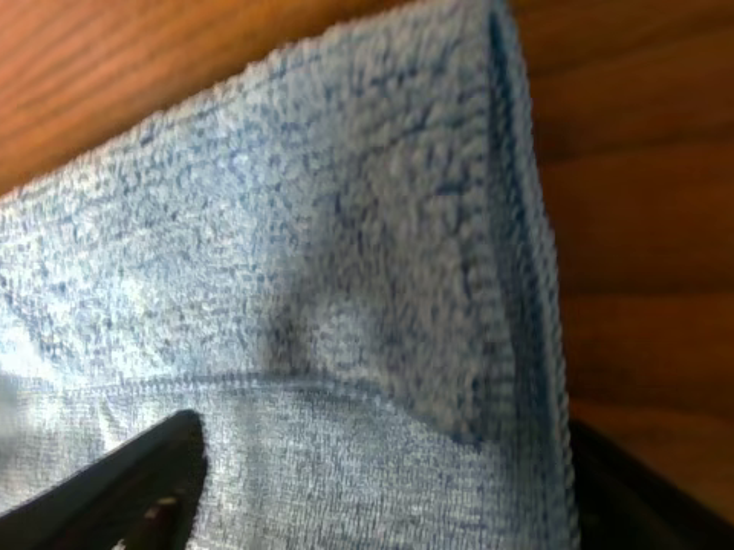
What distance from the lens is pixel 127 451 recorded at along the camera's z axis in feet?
0.248

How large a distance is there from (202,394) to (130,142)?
64 millimetres

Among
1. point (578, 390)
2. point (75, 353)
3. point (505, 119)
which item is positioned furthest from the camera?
point (75, 353)

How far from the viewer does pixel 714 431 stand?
8.3cm

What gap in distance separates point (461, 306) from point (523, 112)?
31 millimetres

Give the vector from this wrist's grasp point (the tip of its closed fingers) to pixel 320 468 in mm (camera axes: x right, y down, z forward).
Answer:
(-13, 9, 18)

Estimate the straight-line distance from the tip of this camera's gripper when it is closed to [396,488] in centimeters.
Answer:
1.3

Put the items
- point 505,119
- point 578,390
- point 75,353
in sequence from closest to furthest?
point 505,119
point 578,390
point 75,353

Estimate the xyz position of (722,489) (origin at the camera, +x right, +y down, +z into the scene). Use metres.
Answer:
(0.062, 0.037, 0.084)

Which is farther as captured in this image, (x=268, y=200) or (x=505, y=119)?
(x=268, y=200)

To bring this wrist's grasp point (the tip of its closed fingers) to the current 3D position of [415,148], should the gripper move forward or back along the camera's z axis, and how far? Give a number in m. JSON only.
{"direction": "back", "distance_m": 0.019}

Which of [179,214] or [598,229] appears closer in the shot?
[598,229]

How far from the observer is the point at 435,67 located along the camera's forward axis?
0.232 ft

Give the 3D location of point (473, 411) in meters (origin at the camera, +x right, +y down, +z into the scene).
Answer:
(0.018, 0.023, 0.082)

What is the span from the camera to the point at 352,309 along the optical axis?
95 mm

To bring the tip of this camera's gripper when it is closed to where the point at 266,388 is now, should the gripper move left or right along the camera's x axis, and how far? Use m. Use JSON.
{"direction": "left", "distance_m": 0.025}

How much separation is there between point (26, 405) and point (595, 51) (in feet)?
0.705

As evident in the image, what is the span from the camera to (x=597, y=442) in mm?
80

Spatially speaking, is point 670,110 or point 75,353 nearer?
point 670,110

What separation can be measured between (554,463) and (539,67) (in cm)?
6.8

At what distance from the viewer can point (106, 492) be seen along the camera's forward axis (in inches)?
2.53

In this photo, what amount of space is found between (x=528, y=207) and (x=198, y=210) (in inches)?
2.61

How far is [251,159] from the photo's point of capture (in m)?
0.094

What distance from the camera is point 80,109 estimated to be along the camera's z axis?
15.3 centimetres

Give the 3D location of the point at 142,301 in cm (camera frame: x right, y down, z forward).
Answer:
(-5.5, 0.7, 12.4)

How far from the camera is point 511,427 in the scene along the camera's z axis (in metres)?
0.084

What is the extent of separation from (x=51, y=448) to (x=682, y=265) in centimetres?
20.1
